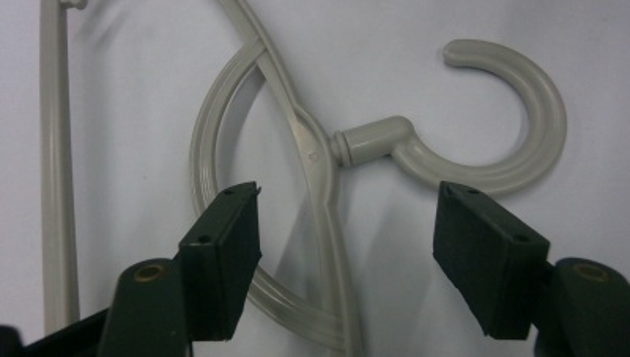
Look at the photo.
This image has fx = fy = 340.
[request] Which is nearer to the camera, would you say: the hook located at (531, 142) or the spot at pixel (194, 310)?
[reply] the spot at pixel (194, 310)
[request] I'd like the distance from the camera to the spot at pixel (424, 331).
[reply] roughly 10.7 centimeters
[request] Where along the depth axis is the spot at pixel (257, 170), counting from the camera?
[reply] roughly 13.7 centimeters
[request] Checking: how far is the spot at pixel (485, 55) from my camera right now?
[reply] roughly 13.1 centimeters
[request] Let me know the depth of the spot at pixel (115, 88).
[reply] roughly 16.5 centimeters
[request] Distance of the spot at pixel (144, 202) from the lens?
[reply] roughly 14.1 centimeters
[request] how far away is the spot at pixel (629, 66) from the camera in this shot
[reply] roughly 12.3 centimeters
